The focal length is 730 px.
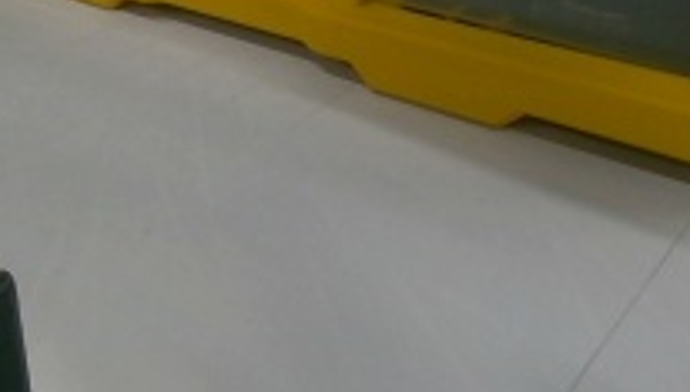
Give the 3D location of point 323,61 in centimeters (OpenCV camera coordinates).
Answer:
(-0.8, -4.9, 27.8)

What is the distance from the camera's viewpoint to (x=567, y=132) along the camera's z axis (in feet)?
0.757

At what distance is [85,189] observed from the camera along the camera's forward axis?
223 millimetres

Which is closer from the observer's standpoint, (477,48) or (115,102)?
(477,48)

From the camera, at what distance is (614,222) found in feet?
0.642

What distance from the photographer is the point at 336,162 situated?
0.744 ft

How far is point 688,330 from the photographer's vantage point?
0.541 feet

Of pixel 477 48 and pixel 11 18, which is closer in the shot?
pixel 477 48

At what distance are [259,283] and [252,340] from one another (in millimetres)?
19

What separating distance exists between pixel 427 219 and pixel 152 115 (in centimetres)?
11.0

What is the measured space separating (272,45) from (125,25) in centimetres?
7.1

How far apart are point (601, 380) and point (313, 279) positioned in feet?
0.239

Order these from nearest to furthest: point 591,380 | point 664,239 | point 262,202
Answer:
point 591,380
point 664,239
point 262,202

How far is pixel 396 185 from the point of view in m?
0.215

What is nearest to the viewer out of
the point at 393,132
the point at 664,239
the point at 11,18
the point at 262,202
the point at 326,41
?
the point at 664,239

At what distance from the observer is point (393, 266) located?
0.188 meters

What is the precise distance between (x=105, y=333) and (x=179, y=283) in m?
0.023

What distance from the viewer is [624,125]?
205 mm

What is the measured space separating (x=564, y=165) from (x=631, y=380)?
0.079 m

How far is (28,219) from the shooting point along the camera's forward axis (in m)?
0.213

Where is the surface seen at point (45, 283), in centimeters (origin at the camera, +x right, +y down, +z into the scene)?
(-8.0, 2.3, 19.0)

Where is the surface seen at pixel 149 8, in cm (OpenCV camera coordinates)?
(-8.6, -8.1, 32.7)

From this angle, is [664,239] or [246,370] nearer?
[246,370]
